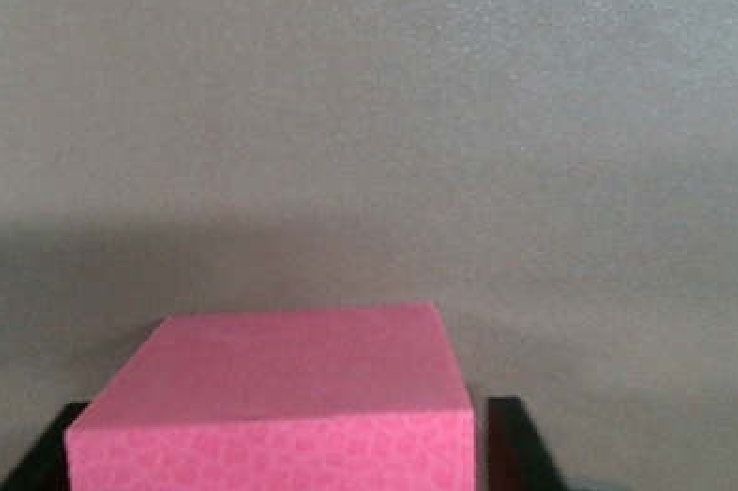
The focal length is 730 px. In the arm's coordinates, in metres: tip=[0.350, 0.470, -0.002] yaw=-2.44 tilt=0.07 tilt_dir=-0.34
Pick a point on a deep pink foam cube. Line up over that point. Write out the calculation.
Deep pink foam cube: at (275, 456)
Where the gripper would land: (297, 414)
Error right in the picture ≈ 0.003 m
Error up in the picture ≈ 0.019 m, ignoring height (the point only appears below the landing spot because of the viewpoint)
Picture right, in the arm's axes = (cos(yaw), sin(yaw)) = (cos(-2.44), sin(-2.44)) = (-0.764, -0.645)
Picture up, in the arm's axes = (-sin(yaw), cos(yaw)) = (0.645, -0.764)
Move = error right × picture right + error up × picture up = 0.003 × (-0.764, -0.645) + 0.019 × (0.645, -0.764) = (0.010, -0.016) m
Target = tip + move = (0.350, 0.470) + (0.010, -0.016) = (0.360, 0.454) m
Distance to move = √(0.010² + (-0.016)²) = 0.019 m
Lined up before the move (within 0.02 m)? 0.019 < 0.02, so yes
